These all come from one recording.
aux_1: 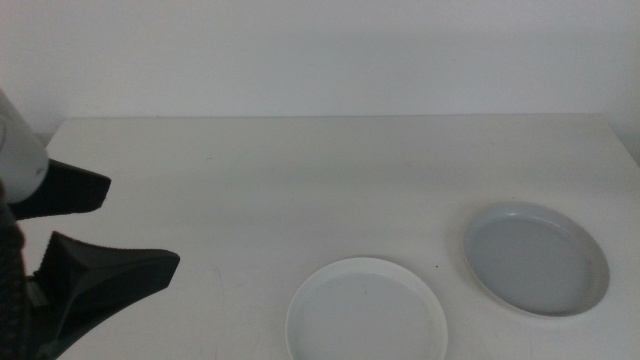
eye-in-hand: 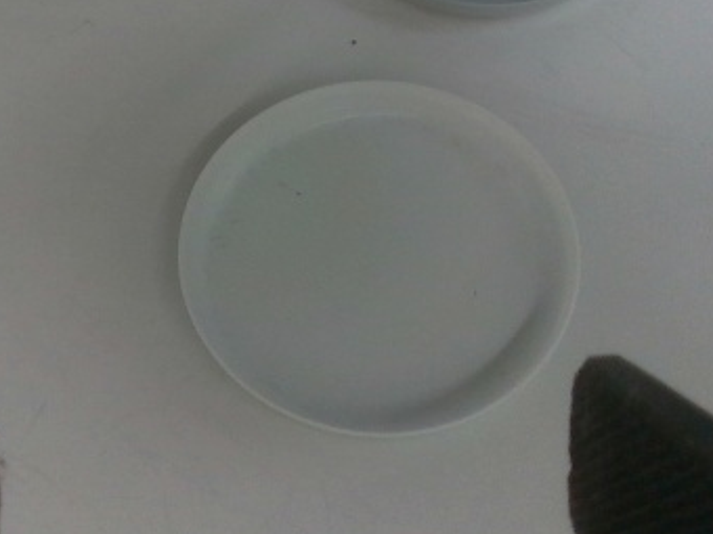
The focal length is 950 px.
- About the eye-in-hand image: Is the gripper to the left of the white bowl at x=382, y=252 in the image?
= Yep.
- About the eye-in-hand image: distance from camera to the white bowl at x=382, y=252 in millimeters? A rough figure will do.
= 474
